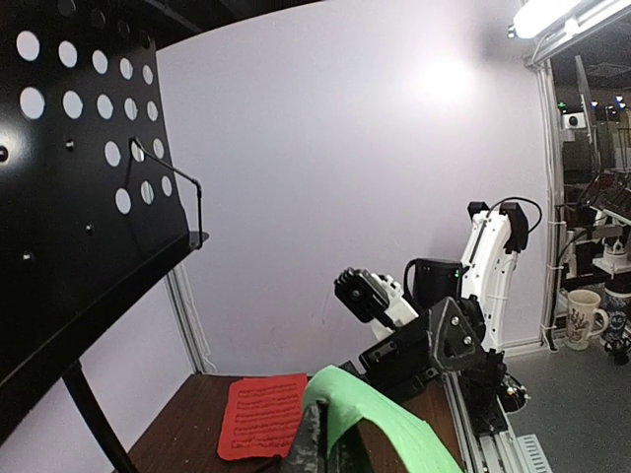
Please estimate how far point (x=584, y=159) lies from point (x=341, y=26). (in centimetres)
65.4 centimetres.

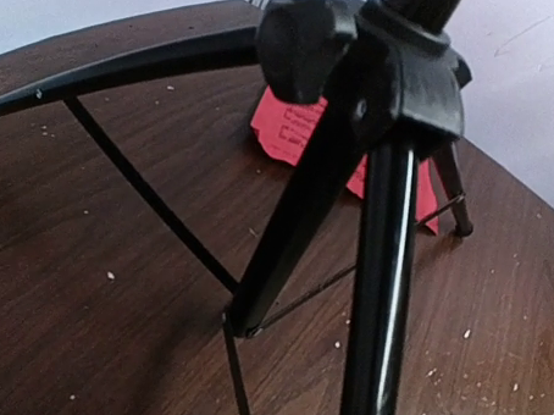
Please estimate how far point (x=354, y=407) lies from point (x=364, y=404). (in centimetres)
0.2 centimetres.

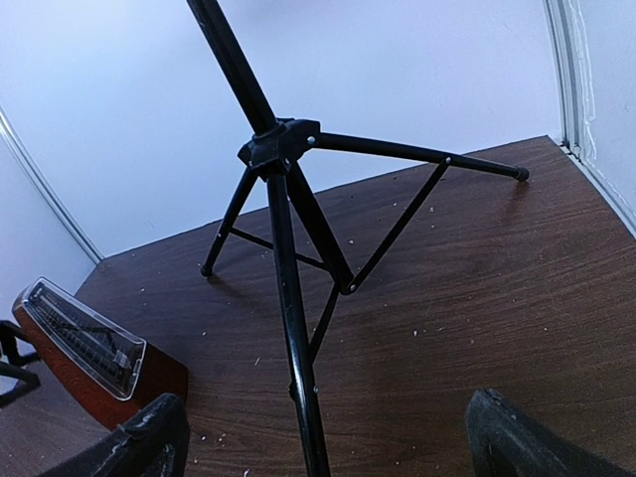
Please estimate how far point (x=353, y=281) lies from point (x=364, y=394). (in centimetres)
10.6 centimetres.

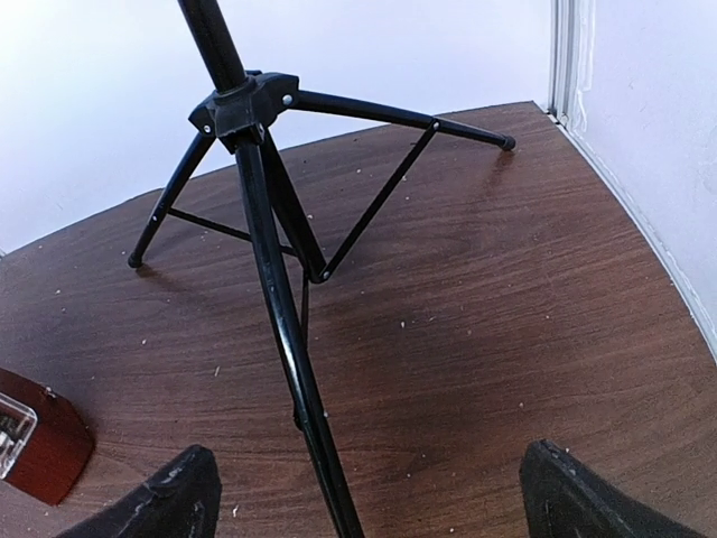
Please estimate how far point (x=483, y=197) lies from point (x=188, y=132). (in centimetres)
41.4 centimetres.

